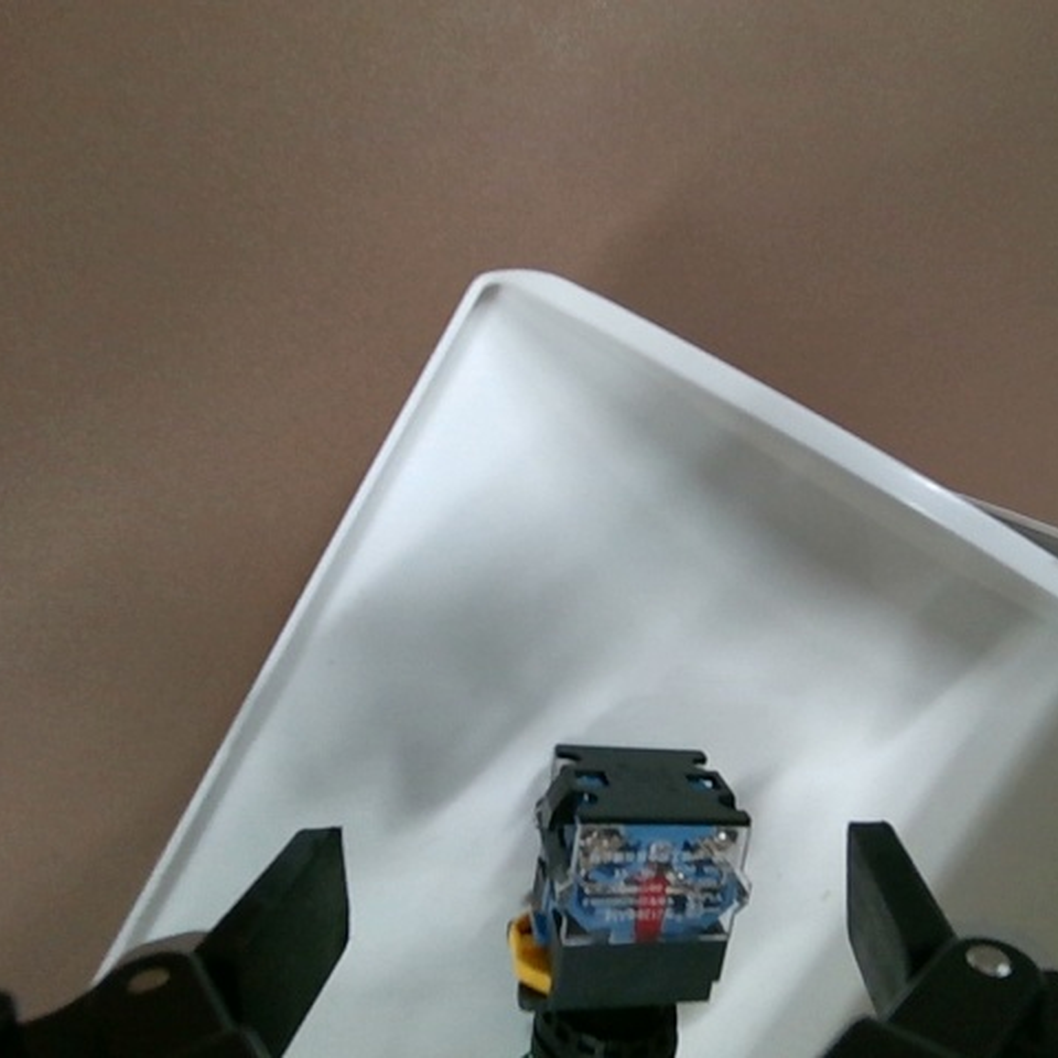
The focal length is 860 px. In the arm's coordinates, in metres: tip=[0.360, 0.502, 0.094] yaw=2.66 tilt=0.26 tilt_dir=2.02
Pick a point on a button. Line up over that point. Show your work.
Button: at (644, 880)
Spot straight below the gripper: (597, 842)
Gap right in the picture: about 0.007 m
Gap up in the picture: about -0.001 m
Picture right, in the arm's axes = (cos(yaw), sin(yaw)) = (cos(2.66), sin(2.66)) = (-0.886, 0.463)
Picture up, in the arm's axes = (-sin(yaw), cos(yaw)) = (-0.463, -0.886)
Move = gap right * picture right + gap up * picture up = 0.007 * (-0.886, 0.463) + (-0.001) * (-0.463, -0.886) = (-0.006, 0.004) m
Goal = tip + move = (0.360, 0.502) + (-0.006, 0.004) = (0.354, 0.506) m
Distance to move = sqrt((-0.006)^2 + 0.004^2) = 0.007 m
Lined up before the move (within 0.02 m)? 0.007 < 0.02, so yes
